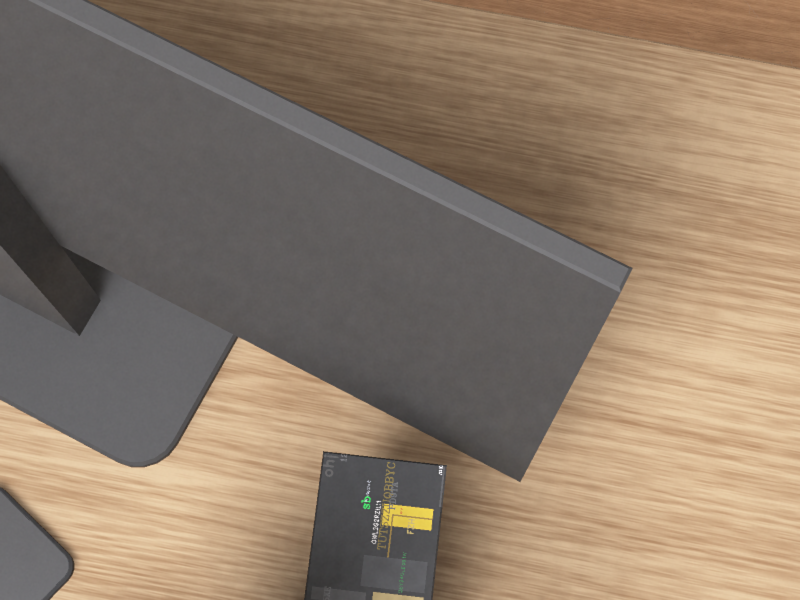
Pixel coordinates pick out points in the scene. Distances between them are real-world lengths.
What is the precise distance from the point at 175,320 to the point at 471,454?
226 mm

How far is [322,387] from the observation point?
903mm

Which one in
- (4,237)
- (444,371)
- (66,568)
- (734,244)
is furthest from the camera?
(734,244)

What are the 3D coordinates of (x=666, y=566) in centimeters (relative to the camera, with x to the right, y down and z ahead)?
(15.4, 15.4, 87.5)

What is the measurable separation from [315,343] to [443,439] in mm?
103

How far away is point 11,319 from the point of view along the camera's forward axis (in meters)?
0.90

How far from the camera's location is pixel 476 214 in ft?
1.39

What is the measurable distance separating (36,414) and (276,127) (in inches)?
19.69

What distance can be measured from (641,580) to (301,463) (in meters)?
0.21

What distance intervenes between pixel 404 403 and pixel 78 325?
249 mm

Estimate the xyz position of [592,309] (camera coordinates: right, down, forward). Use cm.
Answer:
(5.7, 0.3, 44.6)

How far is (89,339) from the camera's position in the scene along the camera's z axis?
0.90 m

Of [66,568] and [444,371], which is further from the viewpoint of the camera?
[66,568]

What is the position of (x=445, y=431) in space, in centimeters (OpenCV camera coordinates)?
(2.2, 6.5, 74.7)

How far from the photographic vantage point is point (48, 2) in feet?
1.45

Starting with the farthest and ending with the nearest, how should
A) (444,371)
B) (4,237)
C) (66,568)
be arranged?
(66,568), (4,237), (444,371)

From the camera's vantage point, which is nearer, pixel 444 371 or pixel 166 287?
pixel 444 371

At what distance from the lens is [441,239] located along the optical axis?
0.46m

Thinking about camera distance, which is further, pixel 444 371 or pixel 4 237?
pixel 4 237

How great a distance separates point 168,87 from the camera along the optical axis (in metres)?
0.45

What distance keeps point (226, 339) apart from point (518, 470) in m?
0.23

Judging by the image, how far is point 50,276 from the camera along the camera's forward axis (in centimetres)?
80.7

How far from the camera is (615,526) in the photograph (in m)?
0.88
